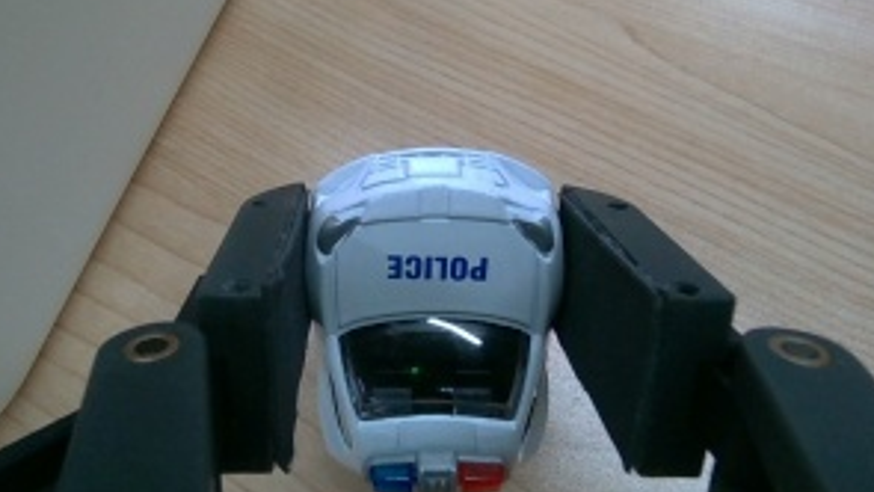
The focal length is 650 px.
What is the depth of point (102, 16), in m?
0.131
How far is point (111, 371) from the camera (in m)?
0.064
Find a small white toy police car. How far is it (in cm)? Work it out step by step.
Pixel: (434, 253)
Endpoints: (321, 323), (549, 323)
Size in pixels = 549 - 321 = 228 px
Real size ≈ 3.3 cm
Depth = focal length * real size / size in pixels = 650 * 3.3 / 228 = 9.4 cm
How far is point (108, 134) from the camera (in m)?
0.148
